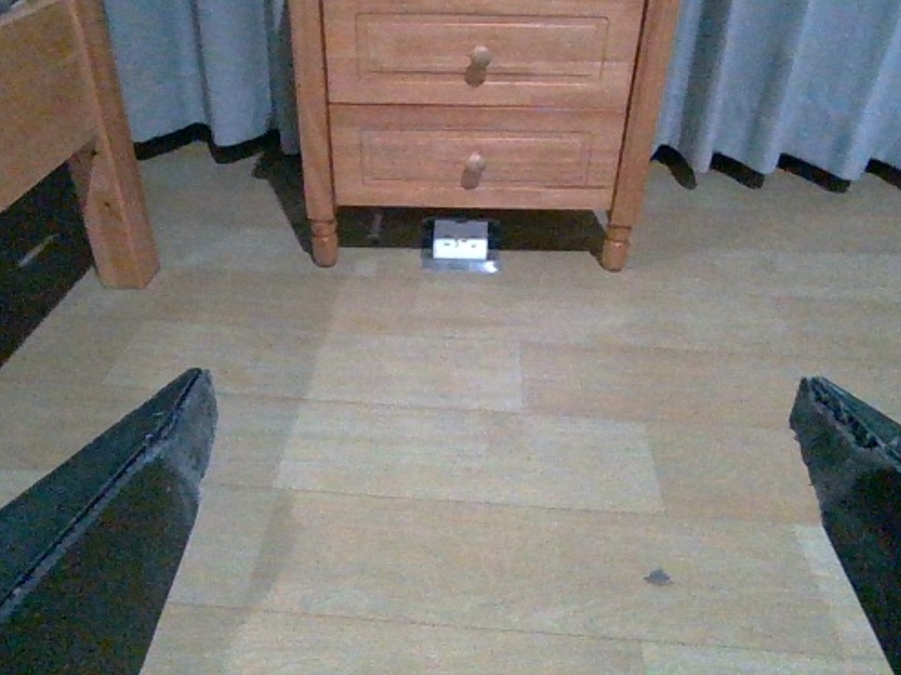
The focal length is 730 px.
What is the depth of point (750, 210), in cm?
120.0
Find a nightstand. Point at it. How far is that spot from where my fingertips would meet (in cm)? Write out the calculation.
Where the fingertips would meet: at (499, 401), depth ≈ 10.2 cm
Nightstand: at (483, 24), depth ≈ 84.3 cm
Ahead = object depth - fingertip depth = 84.3 - 10.2 = 74.1 cm
Right of the fingertips ≈ 4.6 cm
Down from the fingertips ≈ -28.2 cm
Distance = √(ahead² + right² + down²) = √(74.1² + 4.6² + (-28.2)²) = 79.4 cm
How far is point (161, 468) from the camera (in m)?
0.084
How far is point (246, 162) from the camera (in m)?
1.331
